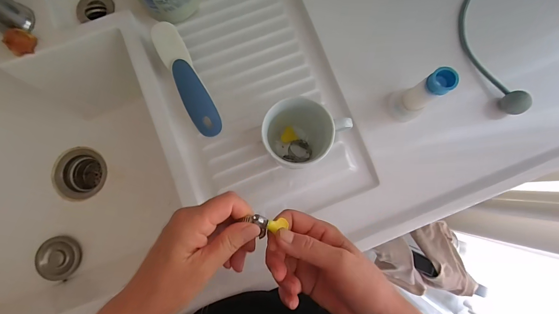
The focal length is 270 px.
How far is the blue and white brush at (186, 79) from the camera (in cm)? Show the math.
Edges: (158, 23), (215, 136)
Real span across the line of sight ≈ 18.0 cm
Span in the image = sqrt((215 - 158)^2 + (136 - 23)^2) = 127 px
Depth = focal length * real span / span in the image = 270 * 18.0 / 127 = 38.3 cm
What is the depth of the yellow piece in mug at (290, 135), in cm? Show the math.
Edges: (280, 137), (299, 137)
Real span across the line of sight ≈ 2.6 cm
Span in the image = 299 - 280 = 19 px
Depth = focal length * real span / span in the image = 270 * 2.6 / 19 = 36.9 cm
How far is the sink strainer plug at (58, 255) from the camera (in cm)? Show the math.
Edges: (34, 258), (81, 258)
Real span across the line of sight ≈ 9.5 cm
Span in the image = 81 - 34 = 47 px
Depth = focal length * real span / span in the image = 270 * 9.5 / 47 = 54.6 cm
